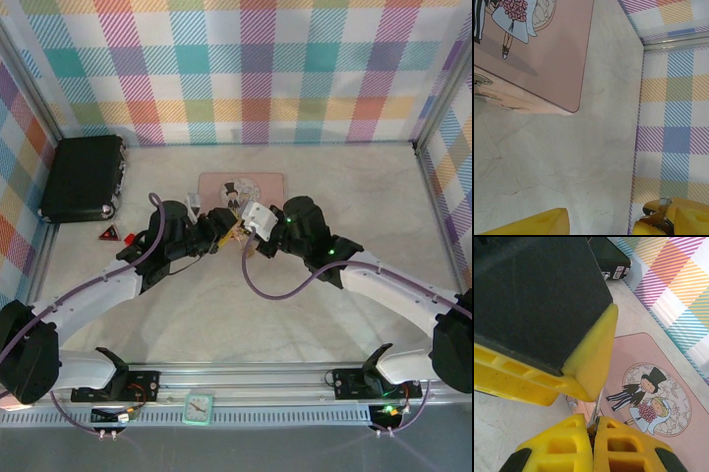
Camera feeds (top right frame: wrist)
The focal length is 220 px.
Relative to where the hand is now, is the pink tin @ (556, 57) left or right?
left
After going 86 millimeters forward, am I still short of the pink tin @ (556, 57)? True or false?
true
